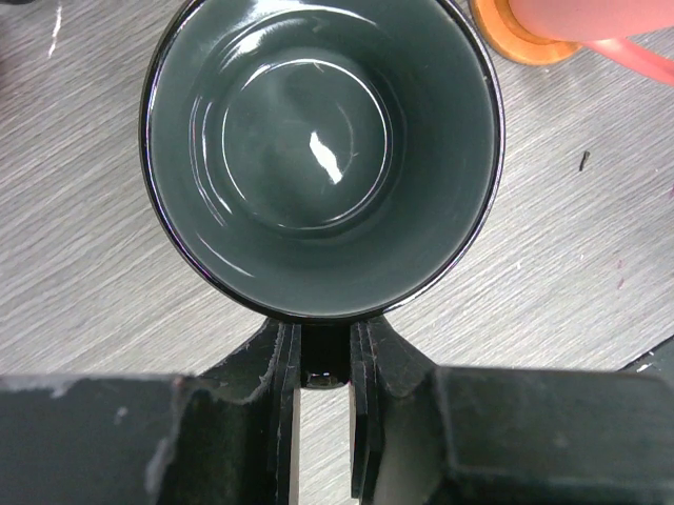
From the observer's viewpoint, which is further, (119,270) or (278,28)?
(119,270)

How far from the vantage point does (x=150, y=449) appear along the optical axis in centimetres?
3.0

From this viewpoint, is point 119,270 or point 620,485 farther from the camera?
point 119,270

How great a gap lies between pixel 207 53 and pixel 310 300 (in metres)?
0.067

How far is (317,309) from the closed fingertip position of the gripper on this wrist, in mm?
40

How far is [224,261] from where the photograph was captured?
0.108 meters

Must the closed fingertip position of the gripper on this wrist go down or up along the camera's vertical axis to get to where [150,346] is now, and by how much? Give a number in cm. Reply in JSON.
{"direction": "down", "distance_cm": 3.6}

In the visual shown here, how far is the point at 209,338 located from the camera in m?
0.247

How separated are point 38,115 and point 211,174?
0.147 metres

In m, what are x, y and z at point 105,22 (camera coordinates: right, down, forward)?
(-0.112, -0.112, 0.197)

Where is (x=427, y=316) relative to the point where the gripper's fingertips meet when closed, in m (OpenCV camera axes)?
(0.062, 0.022, 0.123)

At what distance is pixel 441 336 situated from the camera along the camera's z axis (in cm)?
27.9

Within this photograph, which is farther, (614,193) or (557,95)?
(614,193)

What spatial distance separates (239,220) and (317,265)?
2.7 centimetres

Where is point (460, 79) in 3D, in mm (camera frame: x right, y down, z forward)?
(31, -45, 105)

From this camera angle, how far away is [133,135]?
21.2 centimetres

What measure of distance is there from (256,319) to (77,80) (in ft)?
0.510

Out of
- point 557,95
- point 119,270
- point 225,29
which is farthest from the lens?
point 557,95

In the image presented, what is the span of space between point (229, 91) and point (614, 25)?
17.5 cm

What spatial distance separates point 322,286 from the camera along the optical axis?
0.387ft

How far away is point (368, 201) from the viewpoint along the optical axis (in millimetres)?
137

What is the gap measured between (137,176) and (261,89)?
5.07 inches

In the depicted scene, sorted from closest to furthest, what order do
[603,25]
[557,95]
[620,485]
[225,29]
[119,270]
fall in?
[620,485] < [225,29] < [603,25] < [119,270] < [557,95]

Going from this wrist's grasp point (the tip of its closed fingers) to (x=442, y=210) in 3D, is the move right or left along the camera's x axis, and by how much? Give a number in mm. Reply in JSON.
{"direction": "right", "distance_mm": 33}

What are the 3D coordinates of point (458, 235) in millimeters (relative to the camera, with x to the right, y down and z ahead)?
(33, -5, 112)

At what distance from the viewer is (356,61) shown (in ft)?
0.393

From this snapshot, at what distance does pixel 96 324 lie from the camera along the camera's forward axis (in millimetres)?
232
